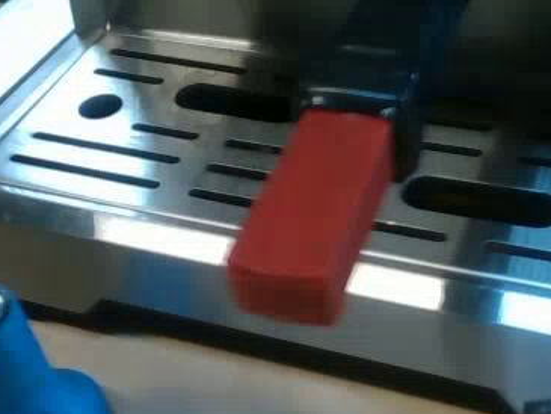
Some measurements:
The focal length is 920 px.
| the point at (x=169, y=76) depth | 0.403 m |
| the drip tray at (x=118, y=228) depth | 0.335 m |
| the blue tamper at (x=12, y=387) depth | 0.296 m |
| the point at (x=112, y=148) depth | 0.369 m |
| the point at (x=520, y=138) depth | 0.339 m |
